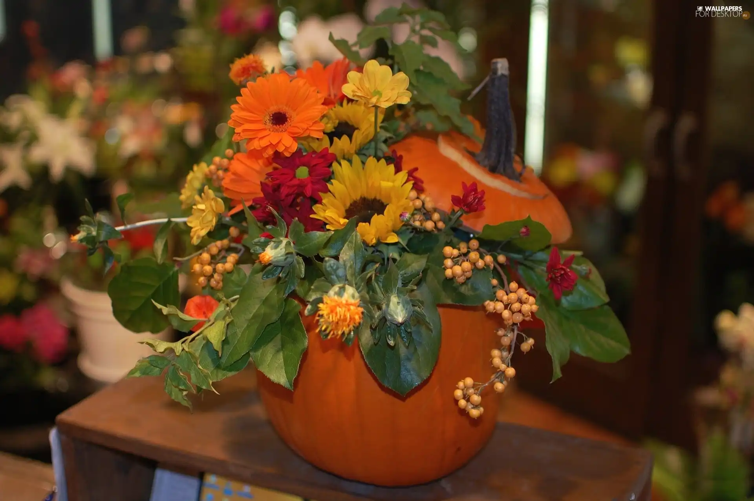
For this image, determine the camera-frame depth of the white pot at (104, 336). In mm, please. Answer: 1588
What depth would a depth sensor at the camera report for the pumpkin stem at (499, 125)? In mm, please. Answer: 1135
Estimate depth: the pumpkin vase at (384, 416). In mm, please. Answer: 1081
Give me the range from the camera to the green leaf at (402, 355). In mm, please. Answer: 1035
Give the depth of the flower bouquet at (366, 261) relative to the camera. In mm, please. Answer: 1057
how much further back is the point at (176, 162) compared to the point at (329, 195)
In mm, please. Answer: 1001
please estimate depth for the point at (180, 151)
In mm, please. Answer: 2083
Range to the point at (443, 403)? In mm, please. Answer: 1088
